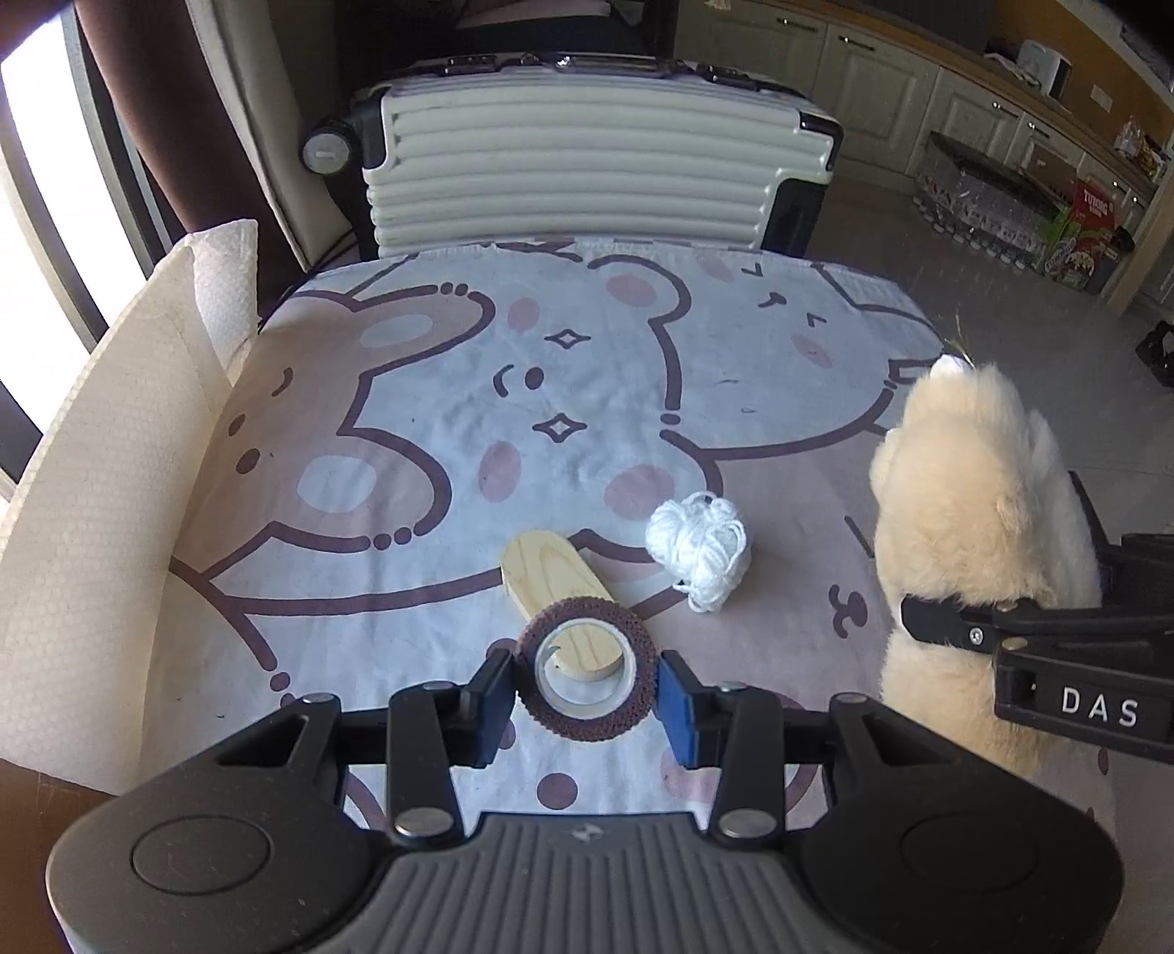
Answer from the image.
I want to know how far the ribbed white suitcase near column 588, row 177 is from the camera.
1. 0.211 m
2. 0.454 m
2. 0.454 m

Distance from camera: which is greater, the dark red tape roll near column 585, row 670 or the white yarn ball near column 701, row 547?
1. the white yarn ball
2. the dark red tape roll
1. the white yarn ball

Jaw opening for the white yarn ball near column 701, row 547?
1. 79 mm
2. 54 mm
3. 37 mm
2. 54 mm

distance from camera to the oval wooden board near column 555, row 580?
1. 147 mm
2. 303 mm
2. 303 mm

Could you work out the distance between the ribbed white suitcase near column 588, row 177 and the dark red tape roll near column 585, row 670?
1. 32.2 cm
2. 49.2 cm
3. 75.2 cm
2. 49.2 cm

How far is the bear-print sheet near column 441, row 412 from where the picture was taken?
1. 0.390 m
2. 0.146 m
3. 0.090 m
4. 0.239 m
1. 0.390 m

